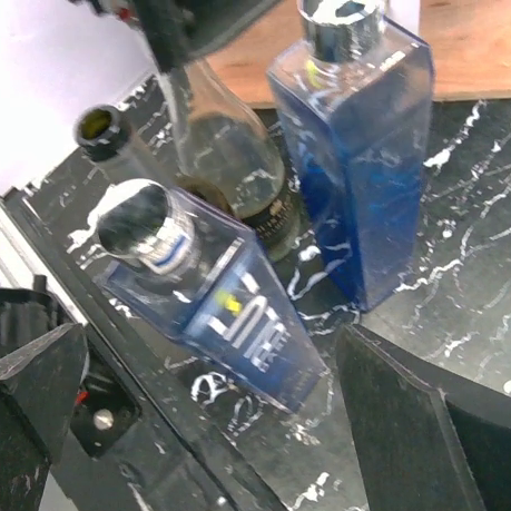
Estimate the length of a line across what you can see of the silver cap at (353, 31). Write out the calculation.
Actual size ≈ 3.2 cm
Edges: (304, 31), (382, 31)
Size in pixels = 382 - 304 = 78 px
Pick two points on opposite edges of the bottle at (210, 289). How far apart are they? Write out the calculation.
Actual size ≈ 5.8 cm
Edges: (177, 343), (249, 228)
Size in pixels = √((249 - 177)² + (343 - 228)²) = 136 px
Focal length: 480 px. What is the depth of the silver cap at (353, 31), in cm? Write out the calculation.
Distance = focal length × actual size / size in pixels = 480 × 3.2 / 78 = 19.7 cm
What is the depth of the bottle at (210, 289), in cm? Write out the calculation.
Distance = focal length × actual size / size in pixels = 480 × 5.8 / 136 = 20.5 cm
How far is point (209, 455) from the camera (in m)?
0.450
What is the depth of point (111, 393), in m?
0.496
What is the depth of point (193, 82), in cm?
31.0
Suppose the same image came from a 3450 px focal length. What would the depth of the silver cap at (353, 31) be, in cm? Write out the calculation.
Distance = focal length × actual size / size in pixels = 3450 × 3.2 / 78 = 141.5 cm
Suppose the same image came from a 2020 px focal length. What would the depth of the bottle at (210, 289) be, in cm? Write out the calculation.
Distance = focal length × actual size / size in pixels = 2020 × 5.8 / 136 = 86.1 cm
